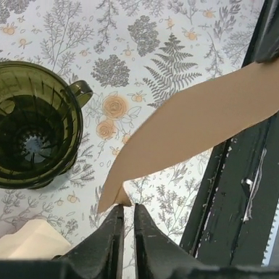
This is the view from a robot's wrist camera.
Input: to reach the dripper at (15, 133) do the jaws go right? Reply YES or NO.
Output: NO
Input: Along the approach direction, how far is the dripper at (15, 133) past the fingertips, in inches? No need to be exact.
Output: I'd say 5 inches.
